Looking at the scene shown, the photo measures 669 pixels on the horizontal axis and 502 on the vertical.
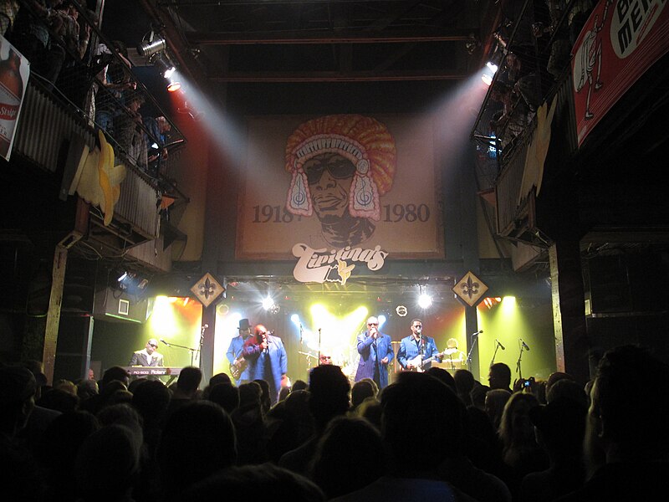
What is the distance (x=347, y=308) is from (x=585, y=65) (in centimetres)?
1831

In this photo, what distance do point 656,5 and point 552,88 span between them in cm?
341

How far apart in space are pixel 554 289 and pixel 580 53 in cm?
375

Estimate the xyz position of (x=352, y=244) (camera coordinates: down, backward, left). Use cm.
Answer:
(-18, -1530, -52)

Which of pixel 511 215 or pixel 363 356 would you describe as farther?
pixel 363 356

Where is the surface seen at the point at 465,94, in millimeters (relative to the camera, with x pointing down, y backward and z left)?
(-4659, -15844, -3889)

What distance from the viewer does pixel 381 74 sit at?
1512cm

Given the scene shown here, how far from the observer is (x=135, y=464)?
227 centimetres

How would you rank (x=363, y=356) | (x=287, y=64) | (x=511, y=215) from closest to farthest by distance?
1. (x=511, y=215)
2. (x=363, y=356)
3. (x=287, y=64)

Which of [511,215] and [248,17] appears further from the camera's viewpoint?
[248,17]

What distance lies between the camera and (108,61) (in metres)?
9.49

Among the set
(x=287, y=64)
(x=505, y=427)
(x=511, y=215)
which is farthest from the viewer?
(x=287, y=64)

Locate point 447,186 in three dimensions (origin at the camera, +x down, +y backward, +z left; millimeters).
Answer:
(-1874, -15422, -3277)

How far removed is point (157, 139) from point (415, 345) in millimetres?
8607

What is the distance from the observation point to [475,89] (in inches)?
615

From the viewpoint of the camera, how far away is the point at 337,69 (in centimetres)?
1648

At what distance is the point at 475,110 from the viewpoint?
15.8 m

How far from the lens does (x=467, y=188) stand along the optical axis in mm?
15352

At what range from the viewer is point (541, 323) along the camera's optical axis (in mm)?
17000

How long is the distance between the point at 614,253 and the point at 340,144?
797cm

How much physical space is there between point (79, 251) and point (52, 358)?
432cm

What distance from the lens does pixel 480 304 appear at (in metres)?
19.1

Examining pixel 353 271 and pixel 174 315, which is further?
pixel 174 315
